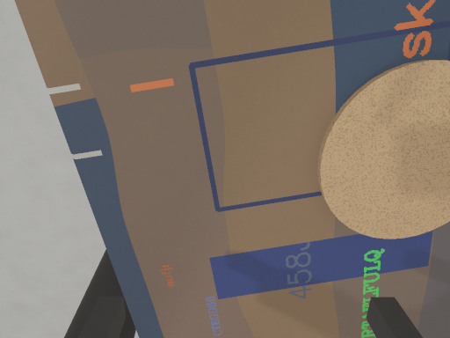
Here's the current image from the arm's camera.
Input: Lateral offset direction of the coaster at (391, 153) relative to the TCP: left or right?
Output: right
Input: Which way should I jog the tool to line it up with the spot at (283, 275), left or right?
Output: right
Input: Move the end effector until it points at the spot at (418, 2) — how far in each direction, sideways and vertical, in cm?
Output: 7.5 right, 10.2 up
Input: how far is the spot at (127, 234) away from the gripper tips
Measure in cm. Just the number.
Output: 8.5
